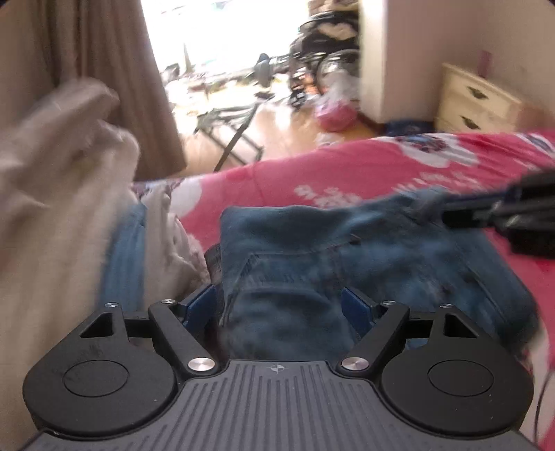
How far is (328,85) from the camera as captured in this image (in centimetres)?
149.3

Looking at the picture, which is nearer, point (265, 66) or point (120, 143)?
point (120, 143)

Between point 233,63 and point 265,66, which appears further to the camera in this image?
point 233,63

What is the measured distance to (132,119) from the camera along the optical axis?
3.367 feet

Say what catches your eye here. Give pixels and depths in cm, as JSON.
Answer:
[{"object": "brown curtain", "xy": [104, 69], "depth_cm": 82.3}, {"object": "blue jeans", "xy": [347, 264], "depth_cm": 19.3}]

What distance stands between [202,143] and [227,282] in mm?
1446

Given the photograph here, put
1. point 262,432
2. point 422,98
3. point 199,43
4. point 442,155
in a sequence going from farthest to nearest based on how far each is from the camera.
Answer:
1. point 199,43
2. point 422,98
3. point 442,155
4. point 262,432

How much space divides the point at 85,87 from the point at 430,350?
0.216 m

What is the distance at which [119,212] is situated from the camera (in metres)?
0.146

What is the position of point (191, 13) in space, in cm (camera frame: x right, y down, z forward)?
(-68.7, -171.1, 143.9)

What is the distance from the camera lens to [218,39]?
1.714 m

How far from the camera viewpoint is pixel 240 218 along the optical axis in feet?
0.697

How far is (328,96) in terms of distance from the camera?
147.1cm

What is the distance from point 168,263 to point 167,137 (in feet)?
4.027

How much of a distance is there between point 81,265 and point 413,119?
170.9 centimetres

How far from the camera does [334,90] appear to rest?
4.732ft

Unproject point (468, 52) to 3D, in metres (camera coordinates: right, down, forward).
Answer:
(1.175, -1.094, 0.990)

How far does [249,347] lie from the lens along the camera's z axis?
14.4 cm
